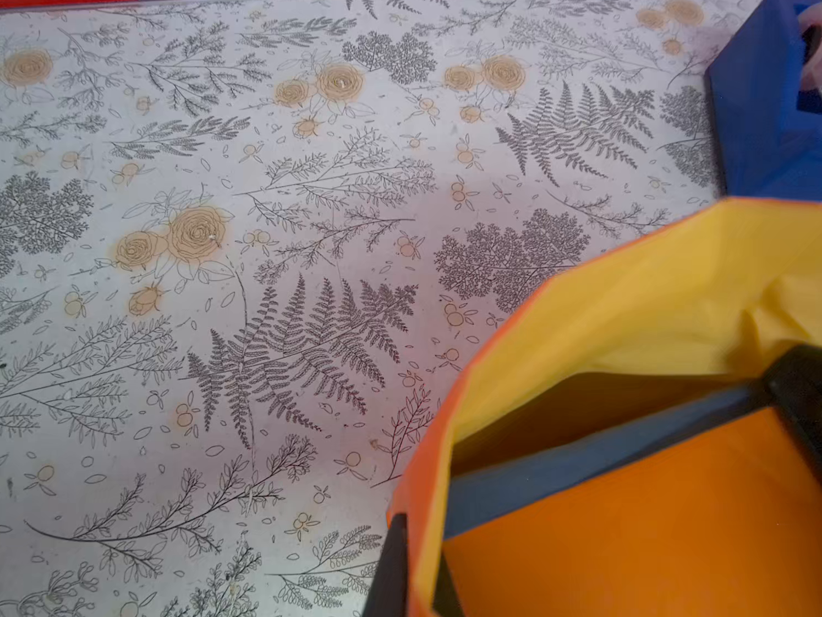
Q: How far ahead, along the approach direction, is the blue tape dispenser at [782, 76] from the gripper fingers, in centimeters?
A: 24.3 centimeters
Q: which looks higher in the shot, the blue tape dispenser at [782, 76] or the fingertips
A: The blue tape dispenser at [782, 76]
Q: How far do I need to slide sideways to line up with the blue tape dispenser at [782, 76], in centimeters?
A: Right 26.0 centimeters
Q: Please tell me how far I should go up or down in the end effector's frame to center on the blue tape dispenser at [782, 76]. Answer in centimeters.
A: Up 11.2 centimeters
